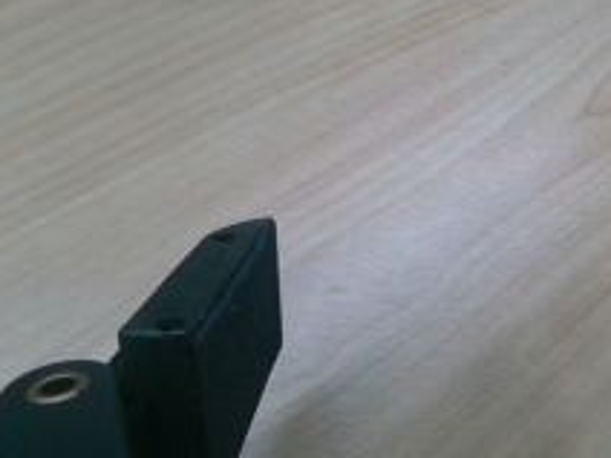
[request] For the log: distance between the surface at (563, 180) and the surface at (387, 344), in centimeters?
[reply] 6.1 cm
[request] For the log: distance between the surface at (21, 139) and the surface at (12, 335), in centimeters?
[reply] 5.2 cm
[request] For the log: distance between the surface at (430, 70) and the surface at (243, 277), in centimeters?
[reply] 10.6 cm
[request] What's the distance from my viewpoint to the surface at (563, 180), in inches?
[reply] 5.7 in
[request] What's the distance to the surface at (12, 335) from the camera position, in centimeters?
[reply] 13.1 cm
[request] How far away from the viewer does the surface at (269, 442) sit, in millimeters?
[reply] 115 mm
